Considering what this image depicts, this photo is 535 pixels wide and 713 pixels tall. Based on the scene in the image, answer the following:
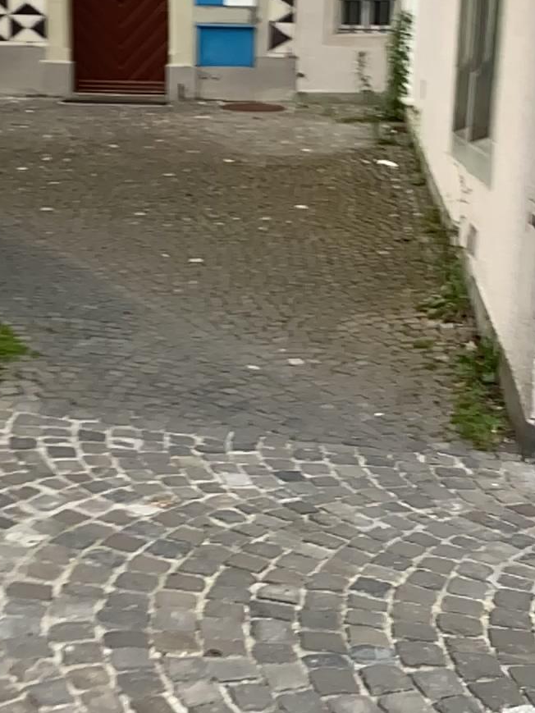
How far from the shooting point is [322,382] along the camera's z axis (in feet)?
16.2

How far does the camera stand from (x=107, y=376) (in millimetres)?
4721

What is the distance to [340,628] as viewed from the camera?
10.0 feet

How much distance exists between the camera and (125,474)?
12.6 feet

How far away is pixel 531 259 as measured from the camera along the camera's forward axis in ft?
14.9

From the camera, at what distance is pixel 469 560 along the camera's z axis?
11.4ft

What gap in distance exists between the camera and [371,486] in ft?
13.0
